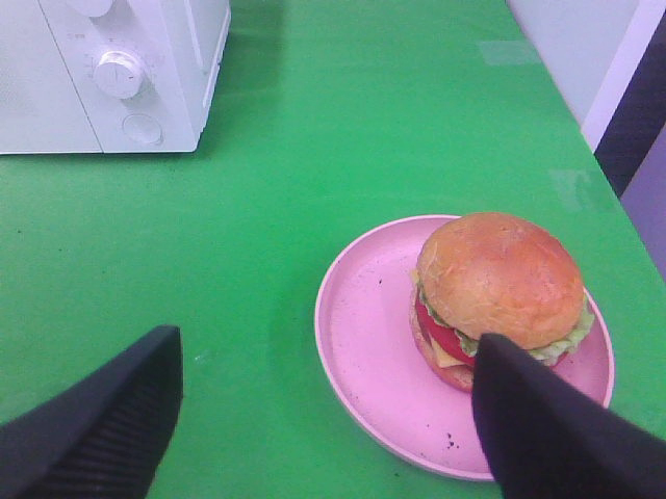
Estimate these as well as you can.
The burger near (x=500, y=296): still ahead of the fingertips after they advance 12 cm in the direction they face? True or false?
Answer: true
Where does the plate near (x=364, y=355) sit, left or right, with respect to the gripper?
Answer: right
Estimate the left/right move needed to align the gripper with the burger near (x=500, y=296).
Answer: 9.7 cm to the right
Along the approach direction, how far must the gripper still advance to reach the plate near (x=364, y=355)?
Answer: ~22.6 cm
